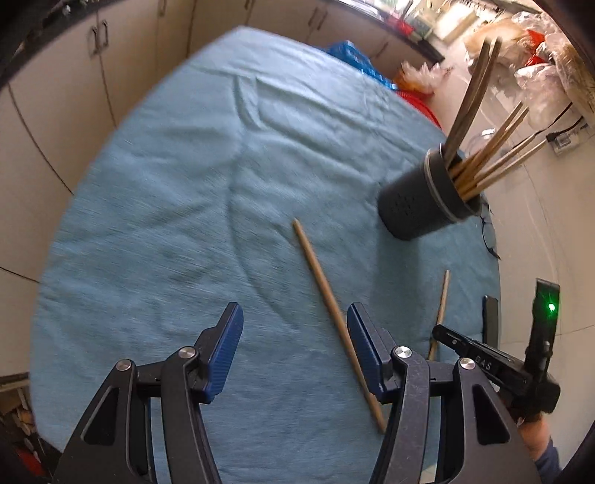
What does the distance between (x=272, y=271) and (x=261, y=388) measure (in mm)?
94

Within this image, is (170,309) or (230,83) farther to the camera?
(230,83)

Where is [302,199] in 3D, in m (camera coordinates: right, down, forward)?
(0.007, -0.046, 0.215)

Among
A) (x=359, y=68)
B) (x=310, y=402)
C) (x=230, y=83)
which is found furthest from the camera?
(x=359, y=68)

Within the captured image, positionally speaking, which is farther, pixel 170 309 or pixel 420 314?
pixel 420 314

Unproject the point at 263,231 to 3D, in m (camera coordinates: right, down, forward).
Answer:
(-0.027, -0.014, 0.190)

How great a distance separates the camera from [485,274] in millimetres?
331

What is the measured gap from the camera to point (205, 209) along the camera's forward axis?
176 mm

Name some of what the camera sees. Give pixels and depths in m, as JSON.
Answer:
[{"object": "loose pale wooden stick", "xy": [327, 302], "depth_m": 0.191}, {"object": "worktop", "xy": [156, 209], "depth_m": 0.160}]

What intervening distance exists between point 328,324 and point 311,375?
0.046 metres

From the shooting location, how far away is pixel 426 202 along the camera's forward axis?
7.46 inches

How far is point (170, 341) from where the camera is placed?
13.7cm

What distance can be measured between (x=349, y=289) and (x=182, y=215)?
0.160 metres

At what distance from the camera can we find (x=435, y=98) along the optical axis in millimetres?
822

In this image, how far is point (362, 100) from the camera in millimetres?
324

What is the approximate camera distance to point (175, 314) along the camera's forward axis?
14.5 centimetres

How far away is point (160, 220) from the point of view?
0.159 meters

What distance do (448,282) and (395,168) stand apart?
0.178 metres
